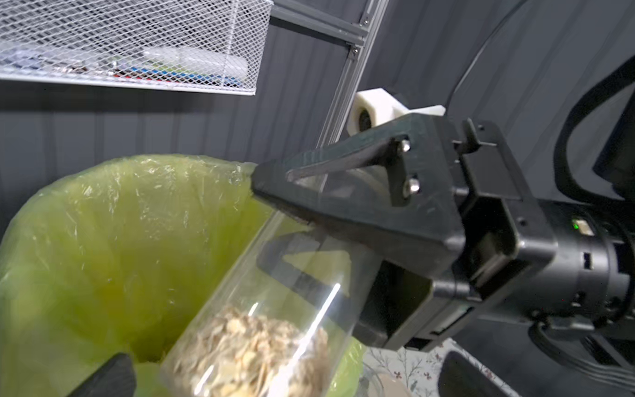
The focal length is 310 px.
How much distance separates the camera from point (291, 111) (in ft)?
2.234

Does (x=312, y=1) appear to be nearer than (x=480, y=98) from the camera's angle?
Yes

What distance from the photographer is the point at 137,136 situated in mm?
443

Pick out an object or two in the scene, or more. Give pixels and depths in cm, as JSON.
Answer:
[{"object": "oatmeal", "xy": [254, 370], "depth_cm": 9.0}, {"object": "jar", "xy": [263, 304], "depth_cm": 10.2}]

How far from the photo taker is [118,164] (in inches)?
10.98

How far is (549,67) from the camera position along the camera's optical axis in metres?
0.554

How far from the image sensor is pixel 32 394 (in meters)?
0.133

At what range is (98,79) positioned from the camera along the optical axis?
0.256m

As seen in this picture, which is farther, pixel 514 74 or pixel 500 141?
pixel 514 74

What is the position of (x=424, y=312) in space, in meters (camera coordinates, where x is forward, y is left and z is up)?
(0.123, -0.040, -0.040)

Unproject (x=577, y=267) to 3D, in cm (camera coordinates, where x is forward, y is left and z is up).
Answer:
(12.8, -9.6, -2.4)

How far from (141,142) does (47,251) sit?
12.03 inches

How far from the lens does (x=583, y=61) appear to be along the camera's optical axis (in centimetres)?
52.9

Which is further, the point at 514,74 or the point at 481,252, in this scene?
the point at 514,74

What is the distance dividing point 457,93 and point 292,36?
0.338 meters

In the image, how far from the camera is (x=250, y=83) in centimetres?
39.9

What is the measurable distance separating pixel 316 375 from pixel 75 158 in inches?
17.92

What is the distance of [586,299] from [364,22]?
0.694 m
